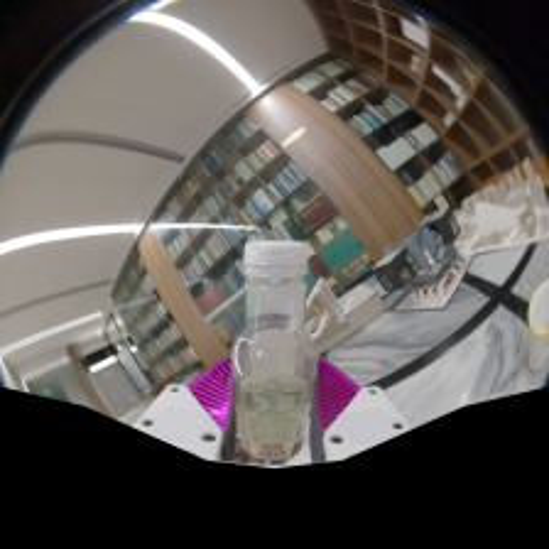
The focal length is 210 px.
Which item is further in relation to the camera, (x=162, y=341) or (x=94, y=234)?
(x=162, y=341)

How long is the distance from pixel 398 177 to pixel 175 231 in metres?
3.065

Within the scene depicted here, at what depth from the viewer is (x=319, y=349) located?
0.813 m

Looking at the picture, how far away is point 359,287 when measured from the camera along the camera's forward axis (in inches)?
39.63

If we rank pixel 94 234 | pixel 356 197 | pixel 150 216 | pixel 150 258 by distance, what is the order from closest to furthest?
pixel 356 197 → pixel 94 234 → pixel 150 216 → pixel 150 258

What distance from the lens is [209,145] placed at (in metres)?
2.533

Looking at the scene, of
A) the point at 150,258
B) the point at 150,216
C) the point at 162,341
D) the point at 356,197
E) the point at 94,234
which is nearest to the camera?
the point at 356,197

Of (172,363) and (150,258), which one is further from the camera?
(172,363)

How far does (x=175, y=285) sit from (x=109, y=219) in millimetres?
1582

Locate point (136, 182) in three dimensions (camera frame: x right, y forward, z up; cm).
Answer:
(-197.8, 236.4, 130.1)

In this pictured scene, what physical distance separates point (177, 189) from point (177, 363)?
3.045 m

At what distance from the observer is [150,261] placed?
3.269 m

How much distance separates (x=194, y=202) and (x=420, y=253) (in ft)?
9.394

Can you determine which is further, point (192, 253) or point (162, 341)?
point (162, 341)

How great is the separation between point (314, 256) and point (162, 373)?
3928mm

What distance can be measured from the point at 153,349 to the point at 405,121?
18.955 ft

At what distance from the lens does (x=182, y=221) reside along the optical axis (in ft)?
9.450

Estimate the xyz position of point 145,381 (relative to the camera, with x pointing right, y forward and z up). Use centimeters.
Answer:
(-338.9, 432.1, -281.6)

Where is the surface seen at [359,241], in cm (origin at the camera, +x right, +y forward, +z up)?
(87.1, 208.8, 33.6)

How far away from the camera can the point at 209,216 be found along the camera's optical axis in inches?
106.04

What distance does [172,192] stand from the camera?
2.864 metres

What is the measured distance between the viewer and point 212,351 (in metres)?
3.074

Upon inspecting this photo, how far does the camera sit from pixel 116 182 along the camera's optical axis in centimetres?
207.5
